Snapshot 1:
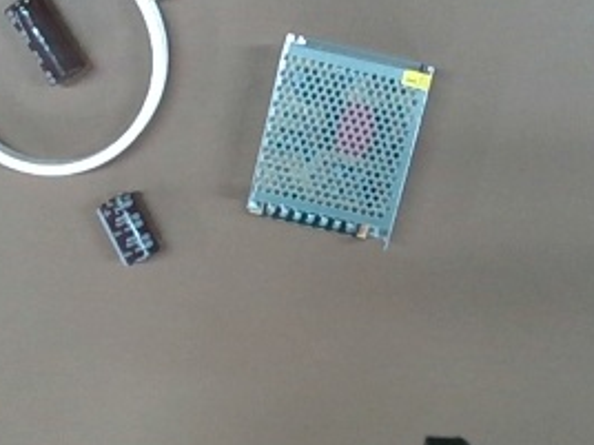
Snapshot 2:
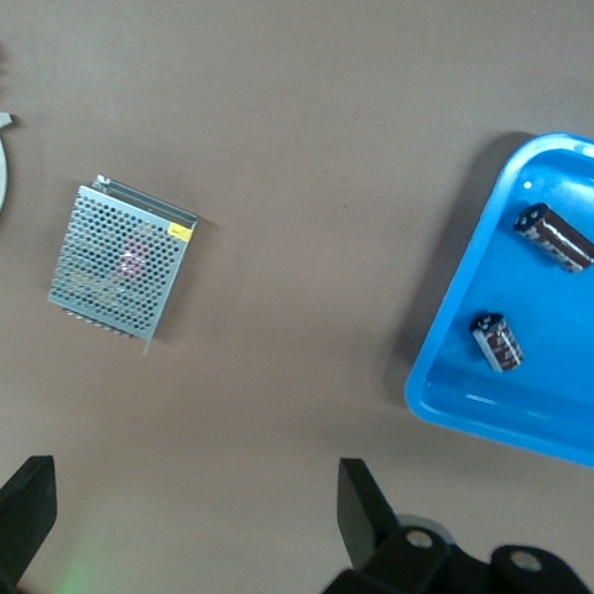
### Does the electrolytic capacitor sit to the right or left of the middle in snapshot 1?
left

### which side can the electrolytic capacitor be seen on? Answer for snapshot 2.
right

